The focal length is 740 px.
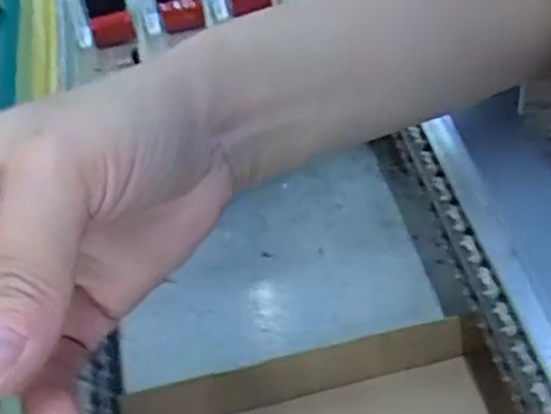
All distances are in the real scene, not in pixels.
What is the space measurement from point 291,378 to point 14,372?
26.2 cm

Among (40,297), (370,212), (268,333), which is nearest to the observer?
(40,297)

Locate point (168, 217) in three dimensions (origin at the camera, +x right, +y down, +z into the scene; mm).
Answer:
(-31, 3, 213)

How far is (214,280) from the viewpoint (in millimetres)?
475

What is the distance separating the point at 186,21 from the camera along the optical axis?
1.559ft

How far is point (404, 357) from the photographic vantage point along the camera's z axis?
41.2cm

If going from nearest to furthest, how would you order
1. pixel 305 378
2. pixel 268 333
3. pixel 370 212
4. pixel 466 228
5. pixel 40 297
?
pixel 40 297, pixel 466 228, pixel 305 378, pixel 268 333, pixel 370 212

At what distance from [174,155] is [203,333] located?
0.27m

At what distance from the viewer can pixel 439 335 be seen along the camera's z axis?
40.8cm

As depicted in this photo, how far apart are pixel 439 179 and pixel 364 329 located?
11.2 cm

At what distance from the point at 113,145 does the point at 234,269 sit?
1.014ft

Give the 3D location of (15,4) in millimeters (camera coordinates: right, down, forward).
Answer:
(-179, -140, 507)

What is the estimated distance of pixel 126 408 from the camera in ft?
1.32

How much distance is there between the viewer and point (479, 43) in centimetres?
31.0

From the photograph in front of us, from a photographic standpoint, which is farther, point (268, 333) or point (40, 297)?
point (268, 333)

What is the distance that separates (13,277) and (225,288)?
310 millimetres

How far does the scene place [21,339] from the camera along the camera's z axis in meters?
0.16

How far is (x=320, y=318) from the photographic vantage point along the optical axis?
45.3cm

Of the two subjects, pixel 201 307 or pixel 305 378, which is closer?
pixel 305 378

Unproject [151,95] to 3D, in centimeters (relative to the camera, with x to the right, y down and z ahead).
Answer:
(-3.2, -2.9, 19.3)

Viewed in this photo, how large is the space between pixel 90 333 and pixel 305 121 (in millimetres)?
96

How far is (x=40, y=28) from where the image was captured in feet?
1.55

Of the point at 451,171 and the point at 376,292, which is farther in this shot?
the point at 376,292
